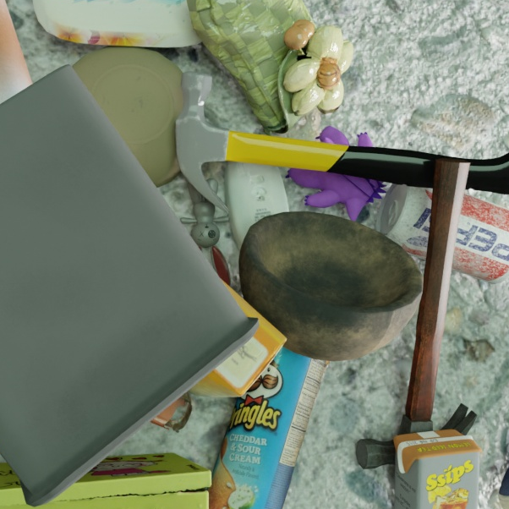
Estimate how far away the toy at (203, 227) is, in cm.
76.1
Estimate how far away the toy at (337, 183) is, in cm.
78.9
